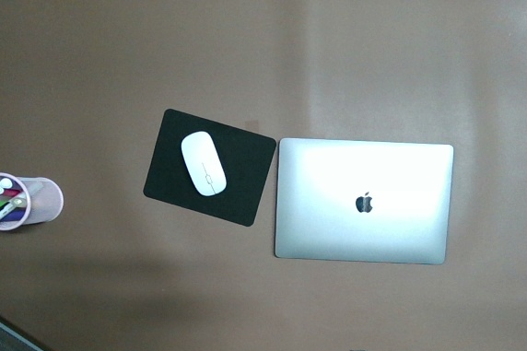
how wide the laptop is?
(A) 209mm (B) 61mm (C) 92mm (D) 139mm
(A) 209mm

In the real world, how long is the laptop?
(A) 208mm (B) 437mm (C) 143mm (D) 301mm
(D) 301mm

